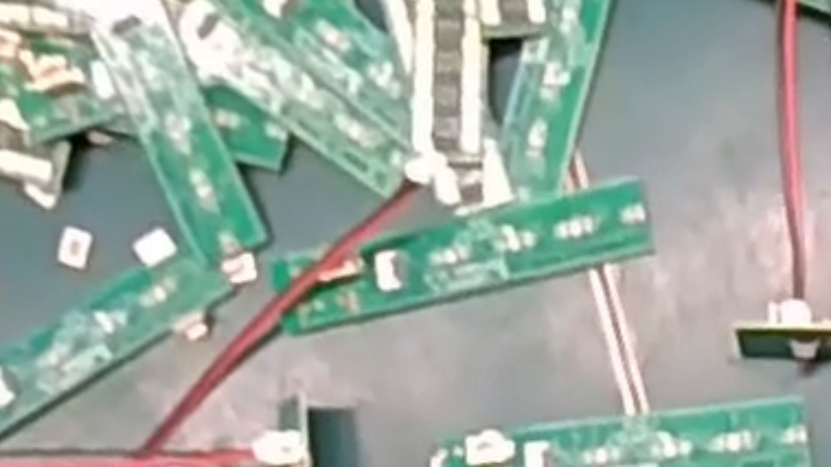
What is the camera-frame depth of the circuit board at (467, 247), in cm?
34.8
